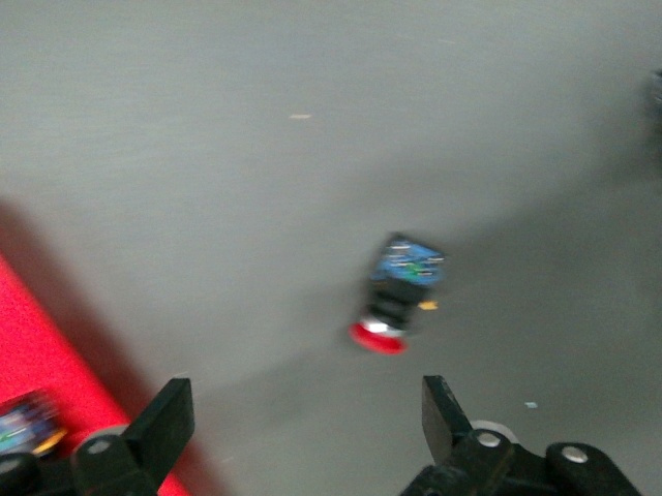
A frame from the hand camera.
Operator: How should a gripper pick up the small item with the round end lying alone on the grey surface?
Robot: Close the fingers gently on the sides of its dark body, avoiding pressure on the round end.
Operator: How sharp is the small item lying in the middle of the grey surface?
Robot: It is blurry, with softened edges and no readable fine detail.
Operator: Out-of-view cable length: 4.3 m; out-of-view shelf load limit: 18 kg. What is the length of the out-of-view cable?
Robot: 4.3 m
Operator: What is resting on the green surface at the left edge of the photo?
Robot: That surface is red, not green; a small, blurry, multicoloured item is on it.
Operator: ok so the loose red-capped button located at x=397, y=292 and the spot at x=624, y=379, which one is further away from the camera in this shot
Robot: the spot at x=624, y=379
Operator: Is the spot at x=611, y=264 nearer the camera than the spot at x=153, y=111 is? Answer yes or no.
Robot: no
